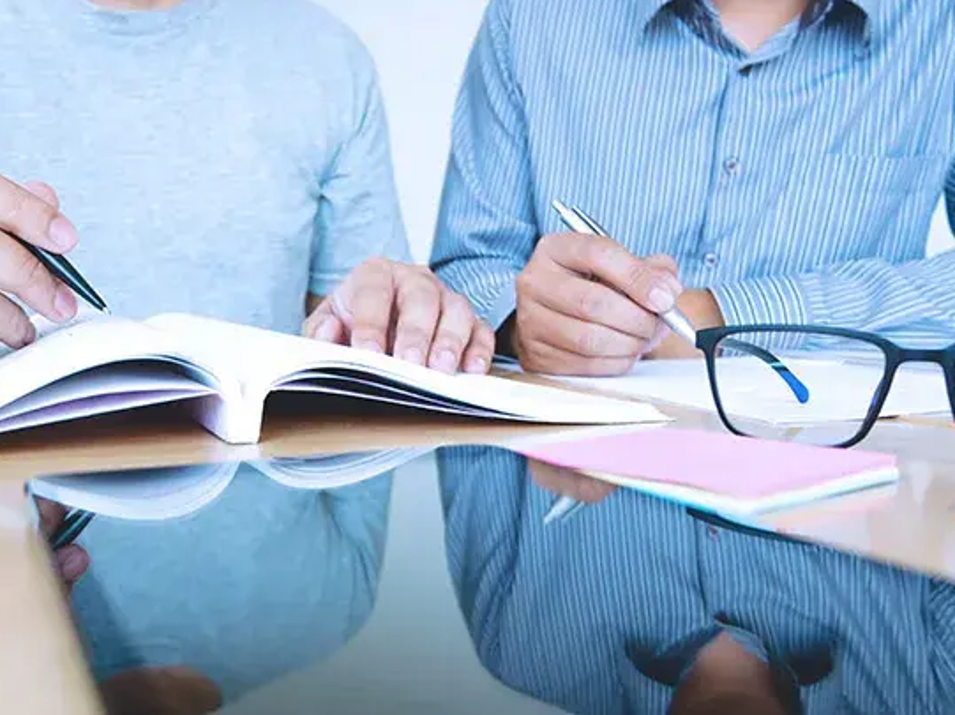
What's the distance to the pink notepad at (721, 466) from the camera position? About 53.5cm.
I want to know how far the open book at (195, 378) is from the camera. Depth: 61.8cm.
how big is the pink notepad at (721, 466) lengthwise It's about 13.7cm long.
